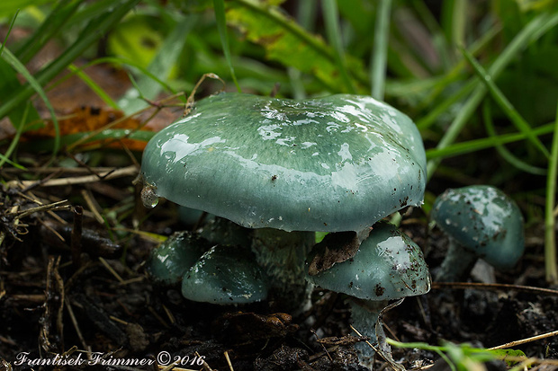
**Question:** More than 0.03 m wide: is that true of the mushroom stem located at 284,262?
**Answer:** Nope.

**Question:** The stropharia aeruginosa mushroom located at 287,169 — real length (meters)? Round it. Reply in plain English.
**Answer:** Along its longest axis, the stropharia aeruginosa mushroom located at 287,169 measures 0.05 m.

**Question:** Is it the mushroom stem located at 284,262 or the broad green leaf located at 158,67 that's farther from the camera? Reply in plain English.
**Answer:** For the mushroom stem located at 284,262 versus the broad green leaf located at 158,67, the deeper object is the broad green leaf.

